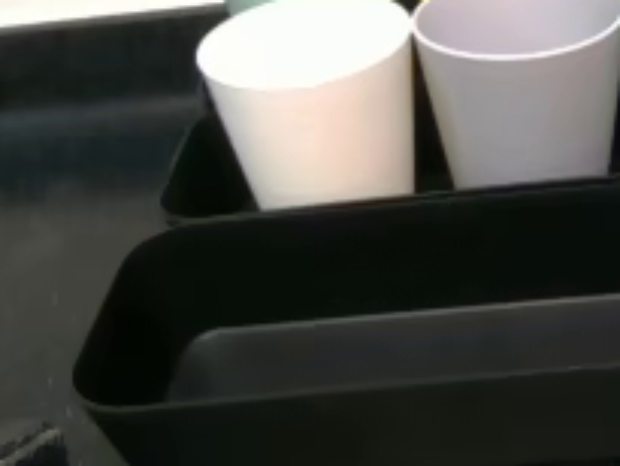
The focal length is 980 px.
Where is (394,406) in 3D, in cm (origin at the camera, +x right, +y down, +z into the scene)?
(2.4, 4.7, 26.7)

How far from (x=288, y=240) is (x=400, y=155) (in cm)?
5.2

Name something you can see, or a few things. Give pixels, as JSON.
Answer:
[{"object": "empty black tray", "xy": [539, 349]}]

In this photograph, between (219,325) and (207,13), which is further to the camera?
(207,13)

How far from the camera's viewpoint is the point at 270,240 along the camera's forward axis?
0.343 metres

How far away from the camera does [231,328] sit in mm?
361

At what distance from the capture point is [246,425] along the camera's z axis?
0.277 meters

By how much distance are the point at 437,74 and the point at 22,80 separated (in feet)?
0.906

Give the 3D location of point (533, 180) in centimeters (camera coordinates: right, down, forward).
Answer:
(8.1, -1.9, 34.4)

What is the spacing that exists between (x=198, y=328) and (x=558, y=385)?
0.482 feet

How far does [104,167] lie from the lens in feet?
1.584

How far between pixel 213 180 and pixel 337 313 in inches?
2.98

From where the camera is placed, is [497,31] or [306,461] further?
[497,31]

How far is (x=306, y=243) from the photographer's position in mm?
342

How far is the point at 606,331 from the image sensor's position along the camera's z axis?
1.048 feet

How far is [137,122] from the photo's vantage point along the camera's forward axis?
51.5 cm

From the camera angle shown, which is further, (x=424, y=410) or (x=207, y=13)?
(x=207, y=13)

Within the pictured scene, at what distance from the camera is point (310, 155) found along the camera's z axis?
34.0 cm
